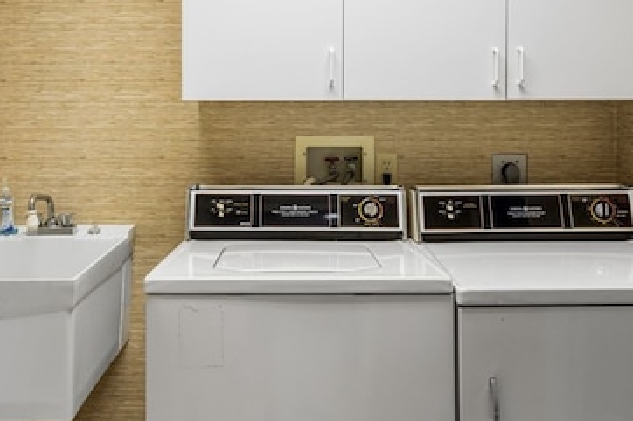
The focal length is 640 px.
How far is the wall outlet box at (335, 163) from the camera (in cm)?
226.4
